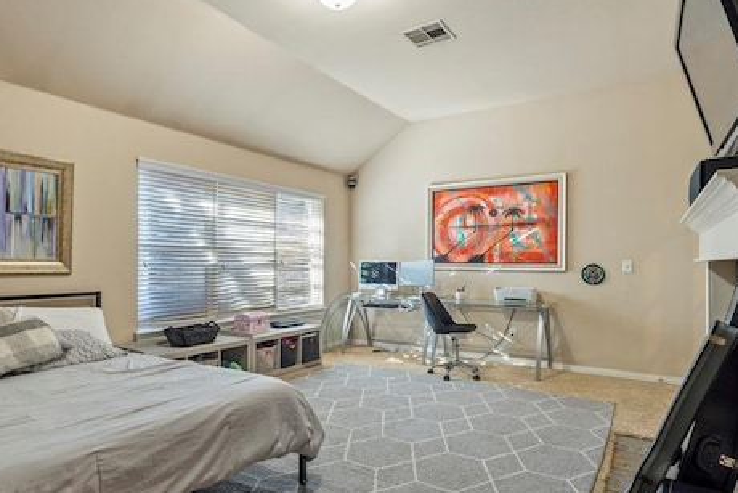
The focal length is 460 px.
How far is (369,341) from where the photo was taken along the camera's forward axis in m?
6.21

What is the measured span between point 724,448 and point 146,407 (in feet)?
7.42

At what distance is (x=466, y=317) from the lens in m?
5.64

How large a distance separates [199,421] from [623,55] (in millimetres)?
4378

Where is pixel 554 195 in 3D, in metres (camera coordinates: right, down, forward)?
(1.97, -0.54, 5.17)

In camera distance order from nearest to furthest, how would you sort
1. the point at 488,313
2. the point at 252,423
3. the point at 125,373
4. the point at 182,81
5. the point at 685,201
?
the point at 252,423, the point at 125,373, the point at 182,81, the point at 685,201, the point at 488,313

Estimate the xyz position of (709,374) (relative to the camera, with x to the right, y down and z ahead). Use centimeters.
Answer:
(120, 46, 173)

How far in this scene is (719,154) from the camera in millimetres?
2666

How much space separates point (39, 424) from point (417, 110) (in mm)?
4853

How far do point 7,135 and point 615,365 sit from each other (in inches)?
221

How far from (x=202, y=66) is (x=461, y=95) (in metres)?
2.69

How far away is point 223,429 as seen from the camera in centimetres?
195

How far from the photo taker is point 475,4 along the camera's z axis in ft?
10.8

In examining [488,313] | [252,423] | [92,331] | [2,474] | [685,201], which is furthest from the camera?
[488,313]

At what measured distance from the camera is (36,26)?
9.22ft

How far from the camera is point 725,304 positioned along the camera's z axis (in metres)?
2.79

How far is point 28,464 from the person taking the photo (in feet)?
4.43

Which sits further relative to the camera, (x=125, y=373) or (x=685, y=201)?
(x=685, y=201)

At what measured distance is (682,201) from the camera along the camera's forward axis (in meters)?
4.58

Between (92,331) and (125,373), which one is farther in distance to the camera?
(92,331)

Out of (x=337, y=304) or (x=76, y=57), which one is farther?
(x=337, y=304)

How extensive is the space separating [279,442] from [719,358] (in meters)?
1.81

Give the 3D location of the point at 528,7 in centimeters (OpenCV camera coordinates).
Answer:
(109, -165, 335)
